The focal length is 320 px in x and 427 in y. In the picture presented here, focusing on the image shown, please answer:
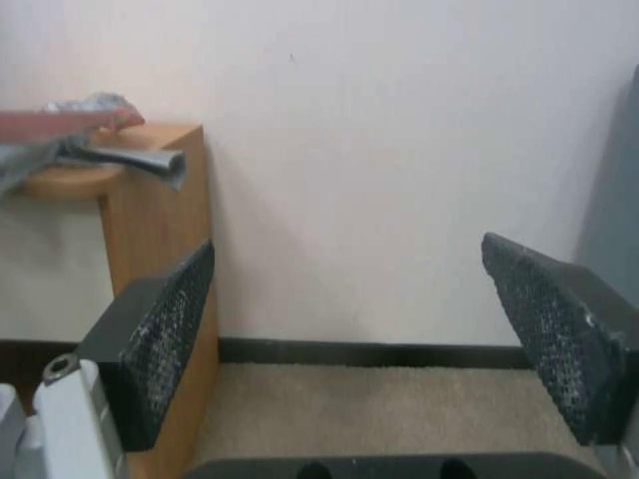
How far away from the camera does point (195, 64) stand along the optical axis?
0.621 meters

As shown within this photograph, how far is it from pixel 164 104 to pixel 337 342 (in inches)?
22.27

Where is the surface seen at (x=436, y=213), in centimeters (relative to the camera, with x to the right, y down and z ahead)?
(26.3, -4.4, 73.0)

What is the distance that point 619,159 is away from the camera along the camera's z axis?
70.3cm

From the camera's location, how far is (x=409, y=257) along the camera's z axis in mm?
759

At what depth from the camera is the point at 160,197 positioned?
1.560 ft

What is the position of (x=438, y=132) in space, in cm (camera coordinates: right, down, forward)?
(24.7, -16.9, 67.6)

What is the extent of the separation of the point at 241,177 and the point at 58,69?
1.237 feet

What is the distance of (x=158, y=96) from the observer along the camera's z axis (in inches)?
25.02

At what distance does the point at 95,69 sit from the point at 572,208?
104.6 cm

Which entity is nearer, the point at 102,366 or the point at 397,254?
the point at 102,366

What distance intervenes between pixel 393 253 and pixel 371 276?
6.7 cm

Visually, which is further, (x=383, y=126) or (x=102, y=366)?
(x=383, y=126)

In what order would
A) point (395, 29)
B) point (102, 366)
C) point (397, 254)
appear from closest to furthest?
point (102, 366), point (395, 29), point (397, 254)

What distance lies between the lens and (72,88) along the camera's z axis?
24.67 inches

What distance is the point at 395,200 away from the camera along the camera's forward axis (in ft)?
2.349

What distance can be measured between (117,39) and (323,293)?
574mm

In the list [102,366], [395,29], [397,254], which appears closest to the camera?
[102,366]

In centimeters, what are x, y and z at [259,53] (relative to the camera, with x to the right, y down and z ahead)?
(-11.8, -26.9, 62.0)

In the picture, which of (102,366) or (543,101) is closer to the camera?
(102,366)

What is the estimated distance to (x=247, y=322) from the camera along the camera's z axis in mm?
799

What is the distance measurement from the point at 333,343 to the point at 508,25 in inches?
25.15

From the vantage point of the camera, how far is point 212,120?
65.3 centimetres
